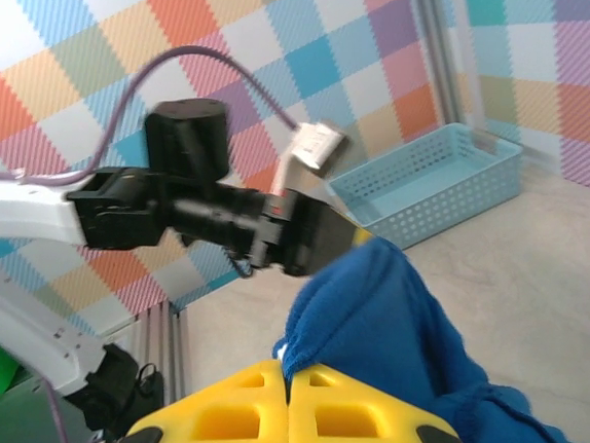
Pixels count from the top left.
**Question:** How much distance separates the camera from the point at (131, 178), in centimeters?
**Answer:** 35.0

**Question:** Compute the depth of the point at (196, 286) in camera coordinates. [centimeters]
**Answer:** 87.2

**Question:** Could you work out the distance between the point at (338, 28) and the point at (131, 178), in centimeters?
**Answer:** 55.5

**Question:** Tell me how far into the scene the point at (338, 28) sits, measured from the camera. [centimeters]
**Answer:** 74.8

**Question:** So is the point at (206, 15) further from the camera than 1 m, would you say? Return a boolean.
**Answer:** False

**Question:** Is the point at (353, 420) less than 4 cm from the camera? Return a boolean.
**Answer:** False

